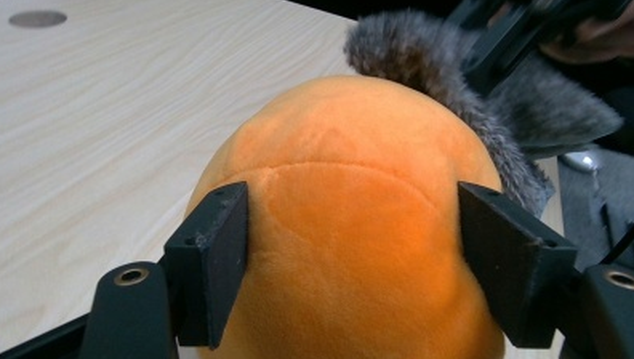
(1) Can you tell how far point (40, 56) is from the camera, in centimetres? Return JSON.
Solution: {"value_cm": 31.1}
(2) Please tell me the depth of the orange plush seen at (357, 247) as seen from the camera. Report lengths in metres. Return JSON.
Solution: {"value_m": 0.084}
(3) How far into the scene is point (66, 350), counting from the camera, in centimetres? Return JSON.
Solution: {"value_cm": 6.1}
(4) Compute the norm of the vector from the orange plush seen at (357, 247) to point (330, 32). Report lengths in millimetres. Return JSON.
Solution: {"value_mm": 398}
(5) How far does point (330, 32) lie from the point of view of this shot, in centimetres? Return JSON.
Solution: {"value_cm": 43.0}
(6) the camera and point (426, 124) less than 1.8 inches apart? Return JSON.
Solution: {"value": false}
